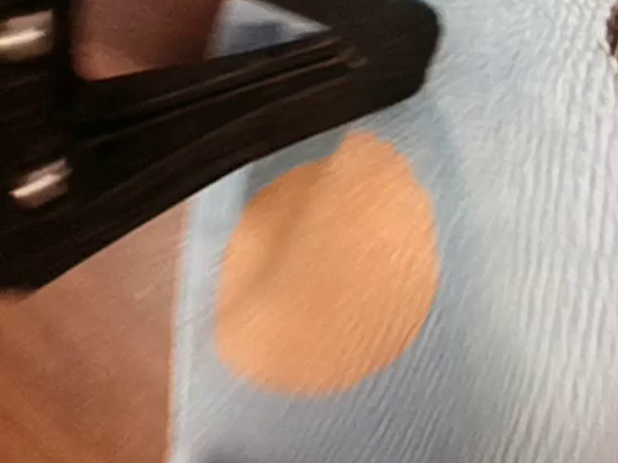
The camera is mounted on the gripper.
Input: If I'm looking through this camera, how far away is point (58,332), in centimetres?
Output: 16.3 centimetres
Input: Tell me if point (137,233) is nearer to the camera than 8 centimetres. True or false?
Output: false
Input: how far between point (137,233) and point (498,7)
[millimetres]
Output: 111 millimetres
